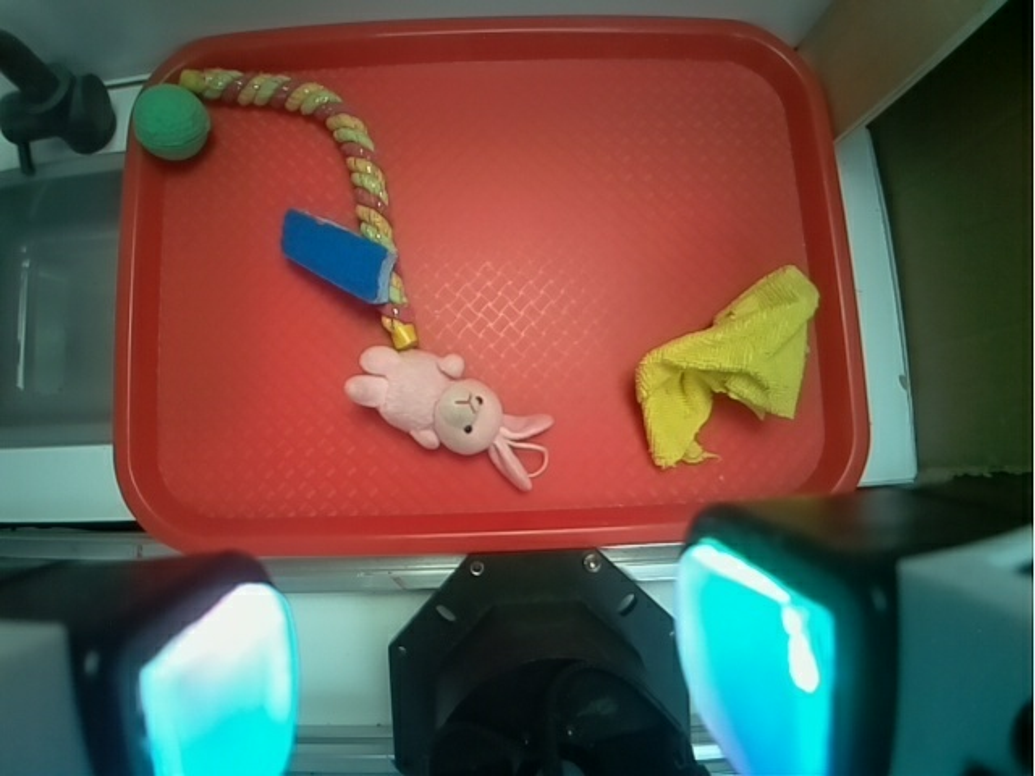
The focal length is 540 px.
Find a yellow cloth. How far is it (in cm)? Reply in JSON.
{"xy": [731, 362], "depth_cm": 24.7}
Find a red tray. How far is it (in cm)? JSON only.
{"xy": [647, 196], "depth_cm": 30.6}
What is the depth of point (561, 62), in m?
0.312
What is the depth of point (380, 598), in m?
0.286
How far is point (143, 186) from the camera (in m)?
0.295
